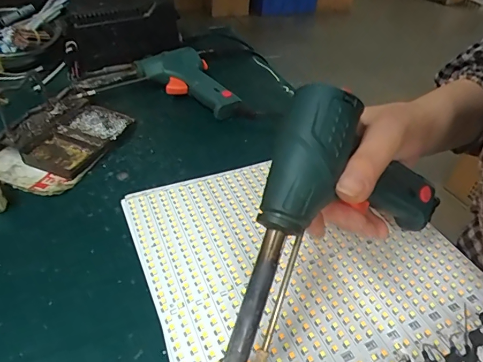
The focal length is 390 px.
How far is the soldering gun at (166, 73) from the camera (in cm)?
52.7
